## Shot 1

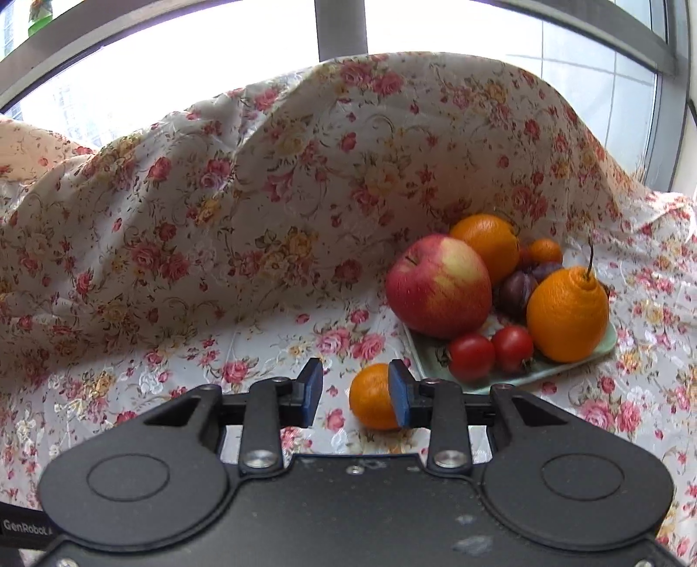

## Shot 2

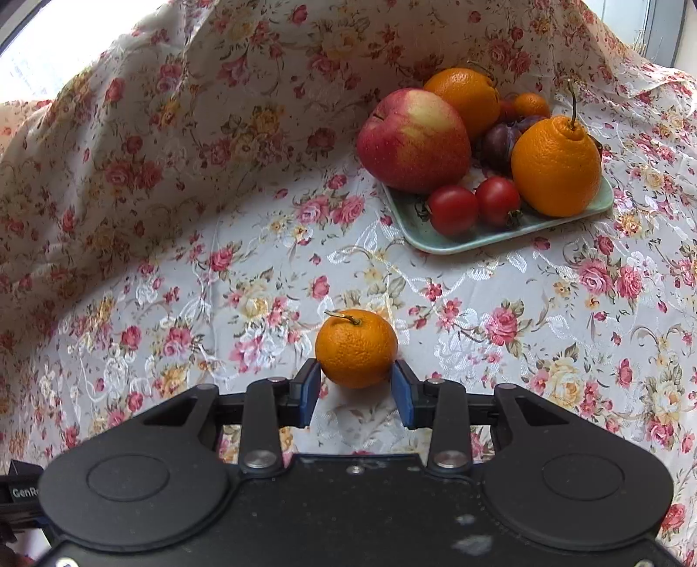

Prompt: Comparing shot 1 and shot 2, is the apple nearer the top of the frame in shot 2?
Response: Yes.

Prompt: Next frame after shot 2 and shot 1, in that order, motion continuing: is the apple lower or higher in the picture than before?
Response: Lower.

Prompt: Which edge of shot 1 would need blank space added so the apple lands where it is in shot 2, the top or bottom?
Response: Bottom.

